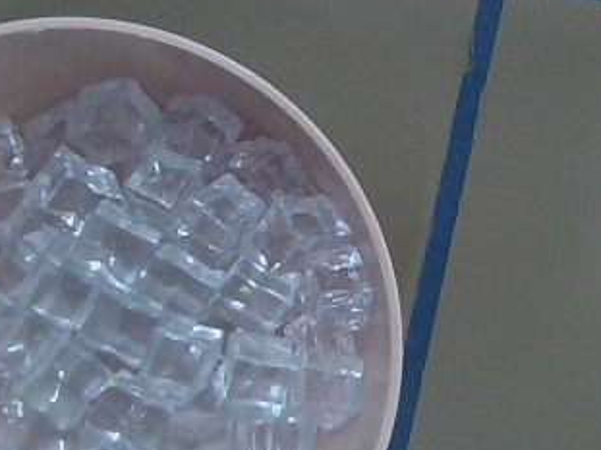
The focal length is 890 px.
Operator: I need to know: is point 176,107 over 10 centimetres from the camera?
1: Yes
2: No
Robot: 1: Yes
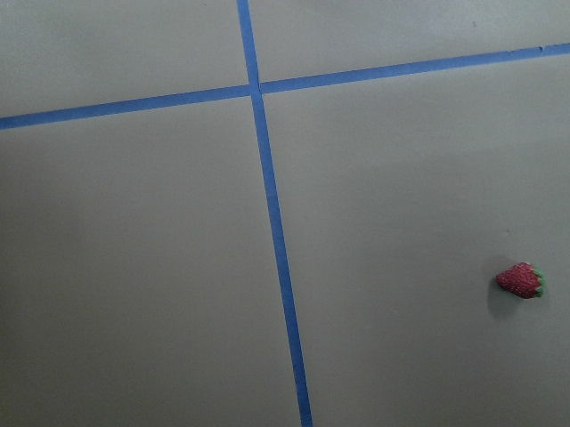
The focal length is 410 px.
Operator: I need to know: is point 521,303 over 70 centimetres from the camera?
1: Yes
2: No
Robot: 2: No
